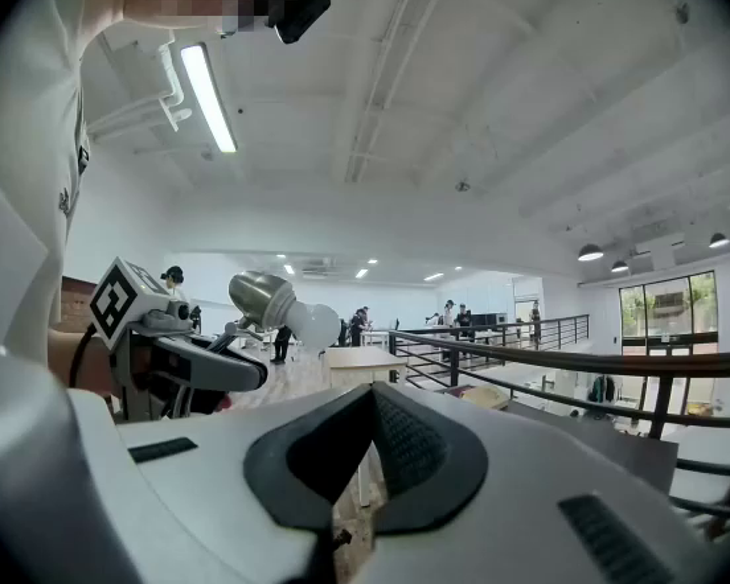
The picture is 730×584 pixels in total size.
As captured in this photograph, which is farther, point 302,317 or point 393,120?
point 393,120

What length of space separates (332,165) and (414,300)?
12.976 ft

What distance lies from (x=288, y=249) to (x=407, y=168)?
228.8 cm

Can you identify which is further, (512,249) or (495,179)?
(512,249)

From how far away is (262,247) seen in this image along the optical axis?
9.192ft

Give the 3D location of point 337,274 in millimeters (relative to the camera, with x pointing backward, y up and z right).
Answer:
(-5142, 464, -707)

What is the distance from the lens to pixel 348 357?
232.8 centimetres

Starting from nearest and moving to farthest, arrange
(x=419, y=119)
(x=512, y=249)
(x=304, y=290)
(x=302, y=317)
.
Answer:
(x=302, y=317) < (x=419, y=119) < (x=512, y=249) < (x=304, y=290)

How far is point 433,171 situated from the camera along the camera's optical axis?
2.752 m

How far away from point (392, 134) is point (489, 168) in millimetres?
1758

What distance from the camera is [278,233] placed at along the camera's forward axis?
2847 millimetres

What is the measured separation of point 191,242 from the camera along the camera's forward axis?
258.7 cm

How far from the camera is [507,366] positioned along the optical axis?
3.501 metres

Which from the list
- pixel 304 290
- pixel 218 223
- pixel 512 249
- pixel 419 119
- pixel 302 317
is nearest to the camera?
pixel 302 317

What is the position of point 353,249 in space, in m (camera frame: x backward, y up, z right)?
(-3.065, 0.673, -0.178)

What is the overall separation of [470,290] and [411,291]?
1641mm

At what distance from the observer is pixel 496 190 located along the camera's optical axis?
314.9cm

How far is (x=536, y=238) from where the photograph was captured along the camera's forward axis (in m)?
3.801

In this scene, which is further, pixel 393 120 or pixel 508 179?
pixel 508 179

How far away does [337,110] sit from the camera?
1.813m

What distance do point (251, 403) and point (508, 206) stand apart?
6.071 m

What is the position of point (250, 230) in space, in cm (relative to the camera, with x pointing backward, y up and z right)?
(-276.9, 93.6, -176.9)

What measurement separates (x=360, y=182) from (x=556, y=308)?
5.904m
